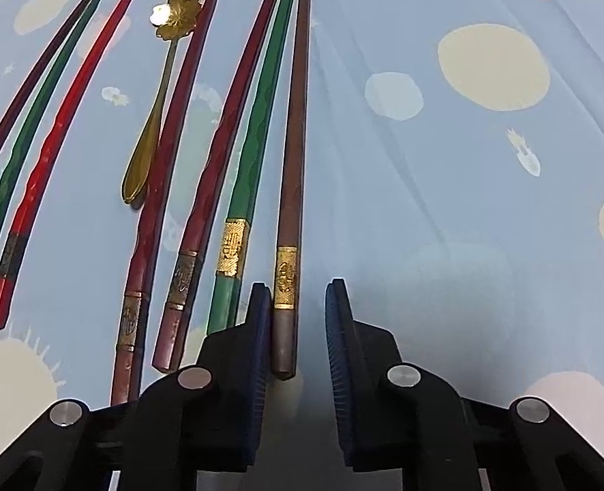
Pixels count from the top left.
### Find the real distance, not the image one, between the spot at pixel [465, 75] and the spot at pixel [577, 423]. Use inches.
5.4 in

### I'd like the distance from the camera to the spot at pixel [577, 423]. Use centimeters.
10.3 cm

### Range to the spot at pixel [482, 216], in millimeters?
132 mm

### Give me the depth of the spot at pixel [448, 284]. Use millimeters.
126 mm

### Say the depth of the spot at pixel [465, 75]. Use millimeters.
155 mm

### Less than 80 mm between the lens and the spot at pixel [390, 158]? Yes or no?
no

